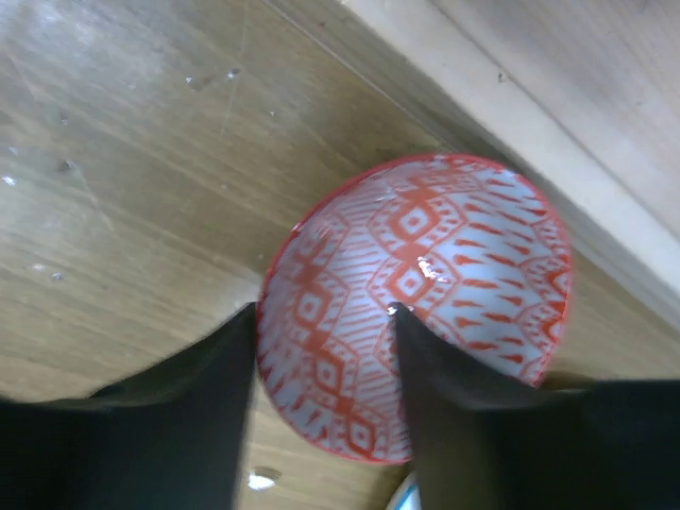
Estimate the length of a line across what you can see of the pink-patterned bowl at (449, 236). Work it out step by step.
True size ≈ 11.7 cm
Opposite edges: (266, 387), (555, 215)
Apparent size = √((555 − 266)² + (387 − 215)²) = 336 px
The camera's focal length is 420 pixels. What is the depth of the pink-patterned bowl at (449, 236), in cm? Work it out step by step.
Distance = focal length × true size ÷ apparent size = 420 × 11.7 ÷ 336 = 14.6 cm
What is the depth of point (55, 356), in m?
0.171
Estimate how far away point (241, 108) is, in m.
0.158
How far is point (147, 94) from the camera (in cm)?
14.8
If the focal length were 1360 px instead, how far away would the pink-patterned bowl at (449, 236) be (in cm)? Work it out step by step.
Distance = focal length × true size ÷ apparent size = 1360 × 11.7 ÷ 336 = 47.4 cm
